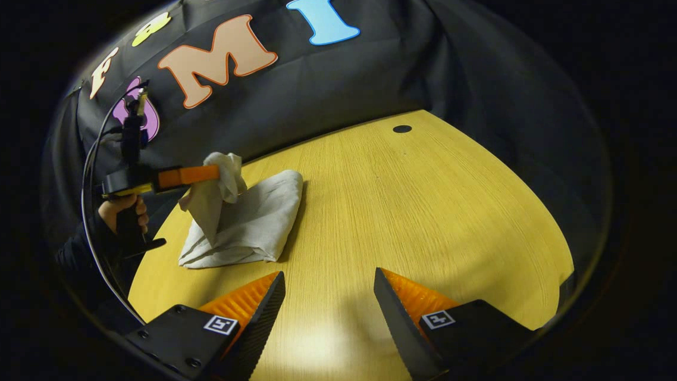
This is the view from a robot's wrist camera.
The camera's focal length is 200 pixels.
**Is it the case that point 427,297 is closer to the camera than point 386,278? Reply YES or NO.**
YES

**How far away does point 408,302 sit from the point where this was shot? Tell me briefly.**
I'd estimate 87 millimetres.

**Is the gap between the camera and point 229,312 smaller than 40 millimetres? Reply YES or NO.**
NO

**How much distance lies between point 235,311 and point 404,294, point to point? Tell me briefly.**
~99 millimetres

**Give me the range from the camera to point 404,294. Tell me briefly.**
Maybe 97 millimetres.

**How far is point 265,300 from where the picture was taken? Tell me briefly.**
About 90 millimetres from the camera.

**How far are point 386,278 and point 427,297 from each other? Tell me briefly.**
Estimated: 37 millimetres.

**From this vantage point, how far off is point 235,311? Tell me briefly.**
Looks like 72 millimetres.

